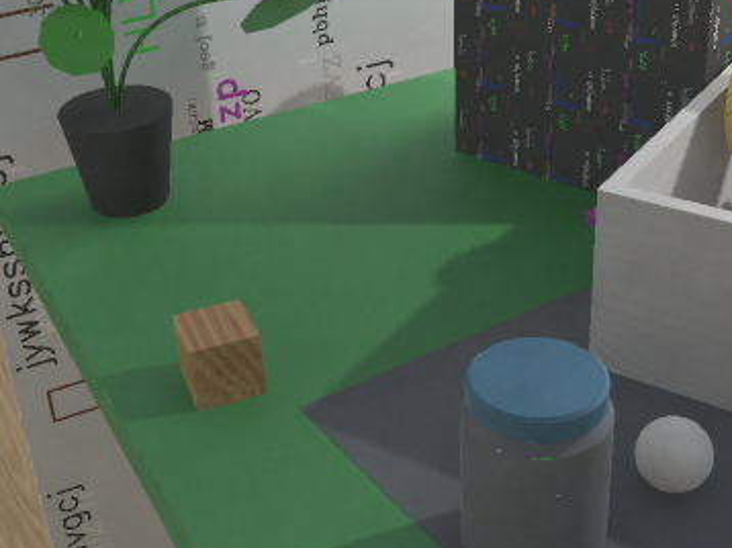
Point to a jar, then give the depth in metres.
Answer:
(536, 459), 0.569 metres

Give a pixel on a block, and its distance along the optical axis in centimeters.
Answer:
[219,354], 73.3 centimeters

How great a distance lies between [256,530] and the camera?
2.160 ft

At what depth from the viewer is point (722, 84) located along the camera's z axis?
32.11 inches

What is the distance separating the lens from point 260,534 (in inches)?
25.82

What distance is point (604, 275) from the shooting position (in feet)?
2.396

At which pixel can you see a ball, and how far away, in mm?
(673,454), 645 mm

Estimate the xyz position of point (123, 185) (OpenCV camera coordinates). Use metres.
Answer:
(-0.181, -0.066, 0.936)

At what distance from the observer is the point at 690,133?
0.777 m

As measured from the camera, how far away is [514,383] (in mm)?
584

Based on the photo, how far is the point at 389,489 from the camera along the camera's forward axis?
68.0 cm

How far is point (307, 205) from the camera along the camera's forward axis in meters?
0.958

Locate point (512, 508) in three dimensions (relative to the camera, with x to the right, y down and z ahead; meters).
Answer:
(0.068, 0.109, 0.588)
